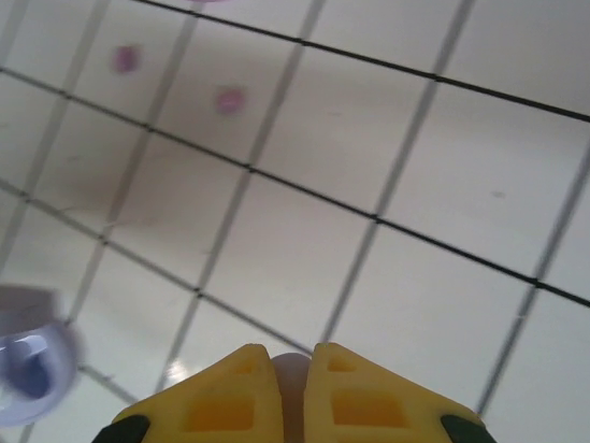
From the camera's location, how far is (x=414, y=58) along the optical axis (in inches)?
11.13

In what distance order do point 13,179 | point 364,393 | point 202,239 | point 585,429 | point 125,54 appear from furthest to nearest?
1. point 13,179
2. point 125,54
3. point 202,239
4. point 585,429
5. point 364,393

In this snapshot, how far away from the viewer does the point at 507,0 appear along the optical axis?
0.880ft

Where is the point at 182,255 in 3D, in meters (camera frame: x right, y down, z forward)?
(-0.087, 0.026, 0.323)

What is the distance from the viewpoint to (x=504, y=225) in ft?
0.85

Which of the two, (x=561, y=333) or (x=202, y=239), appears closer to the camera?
(x=561, y=333)

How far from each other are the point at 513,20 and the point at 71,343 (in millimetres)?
299

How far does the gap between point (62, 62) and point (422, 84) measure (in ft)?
1.05

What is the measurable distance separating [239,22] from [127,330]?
10.16 inches

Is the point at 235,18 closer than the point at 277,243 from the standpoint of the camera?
No

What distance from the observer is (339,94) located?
0.30 meters

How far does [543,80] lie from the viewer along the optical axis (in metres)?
0.26

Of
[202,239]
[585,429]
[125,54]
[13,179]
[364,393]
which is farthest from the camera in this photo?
[13,179]

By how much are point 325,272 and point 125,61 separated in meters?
0.24

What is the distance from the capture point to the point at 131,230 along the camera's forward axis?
1.115ft

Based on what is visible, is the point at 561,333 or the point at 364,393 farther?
the point at 561,333

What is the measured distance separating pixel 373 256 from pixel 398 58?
5.29 inches

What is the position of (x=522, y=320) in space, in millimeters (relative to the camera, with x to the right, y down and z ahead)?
(133, 58, 251)

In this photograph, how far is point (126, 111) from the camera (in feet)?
1.16

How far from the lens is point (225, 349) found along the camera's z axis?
1.004 ft

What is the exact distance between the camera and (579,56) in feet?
0.83

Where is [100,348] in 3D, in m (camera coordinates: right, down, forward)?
(-0.158, 0.103, 0.339)

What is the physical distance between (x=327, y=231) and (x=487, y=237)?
0.10 metres
